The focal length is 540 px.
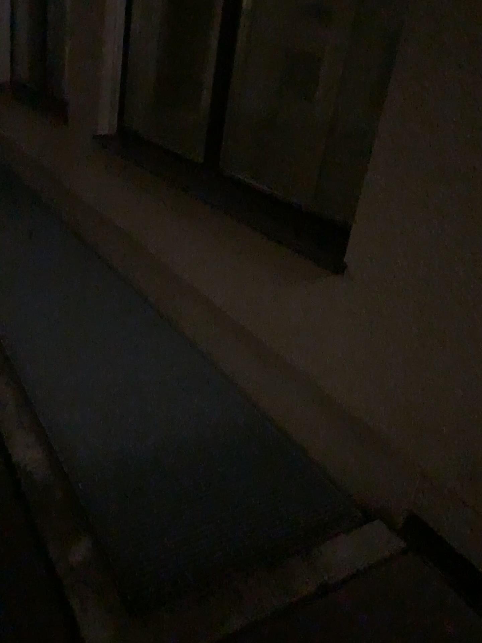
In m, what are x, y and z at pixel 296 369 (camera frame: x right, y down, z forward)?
(0.24, 0.23, 2.29)

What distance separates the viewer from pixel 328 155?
9.11 feet

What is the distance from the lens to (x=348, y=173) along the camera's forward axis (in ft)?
8.87

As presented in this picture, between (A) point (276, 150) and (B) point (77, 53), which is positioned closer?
(A) point (276, 150)

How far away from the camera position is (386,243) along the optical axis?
1824 mm

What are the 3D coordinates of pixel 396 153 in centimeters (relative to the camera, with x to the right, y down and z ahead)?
(51, -53, 175)

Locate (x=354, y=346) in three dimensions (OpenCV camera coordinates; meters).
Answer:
(0.43, 0.12, 2.01)

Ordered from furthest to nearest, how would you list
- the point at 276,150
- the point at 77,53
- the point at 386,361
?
the point at 77,53 → the point at 276,150 → the point at 386,361

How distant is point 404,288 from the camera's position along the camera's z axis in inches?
70.3

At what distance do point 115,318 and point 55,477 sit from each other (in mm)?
1315

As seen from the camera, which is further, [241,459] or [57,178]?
[57,178]

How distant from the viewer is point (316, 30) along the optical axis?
2.72 m

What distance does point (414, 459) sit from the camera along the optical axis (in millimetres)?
1818

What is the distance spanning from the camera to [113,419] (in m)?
2.24

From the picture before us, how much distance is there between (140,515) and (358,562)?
0.74m

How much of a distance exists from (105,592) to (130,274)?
2.37 m

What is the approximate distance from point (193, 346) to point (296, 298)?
2.90 ft

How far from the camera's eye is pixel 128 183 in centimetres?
351

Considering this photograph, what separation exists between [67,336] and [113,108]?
6.14ft

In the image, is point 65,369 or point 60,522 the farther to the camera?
point 65,369

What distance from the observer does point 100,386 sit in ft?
8.00

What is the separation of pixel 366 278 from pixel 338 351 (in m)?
0.32

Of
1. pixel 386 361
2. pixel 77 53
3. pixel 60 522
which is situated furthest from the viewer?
pixel 77 53
